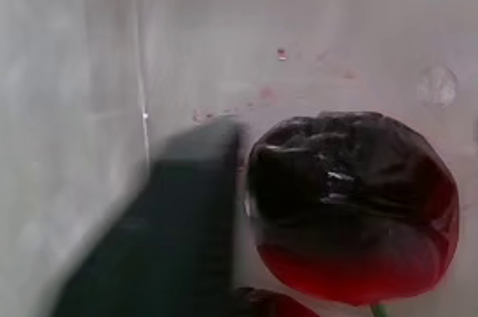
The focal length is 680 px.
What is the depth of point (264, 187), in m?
0.093
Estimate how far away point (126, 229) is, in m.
0.071
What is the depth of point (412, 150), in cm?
9.3
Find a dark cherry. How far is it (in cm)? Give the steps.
Location: (353, 204)
Opposite edges: (248, 208), (457, 208)
Size in pixels = 457 − 248 = 209 px
Real size ≈ 2.9 cm
Depth = focal length × real size / size in pixels = 680 × 2.9 / 209 = 9.4 cm
